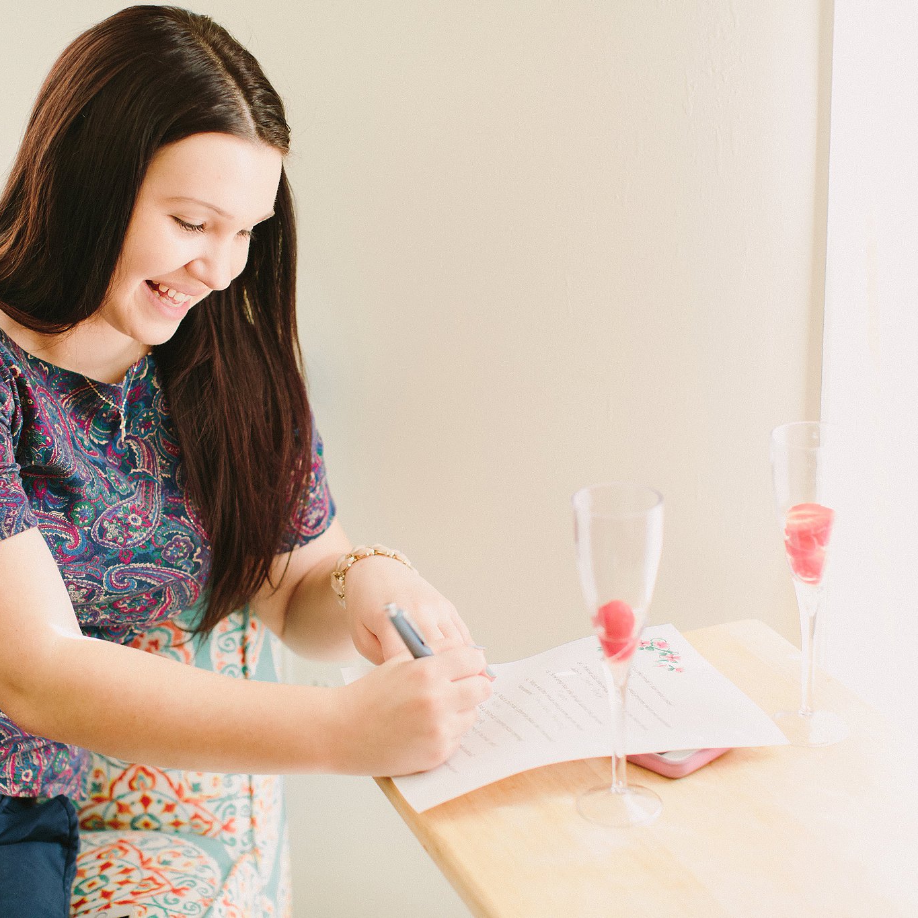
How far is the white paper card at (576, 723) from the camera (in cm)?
90.2
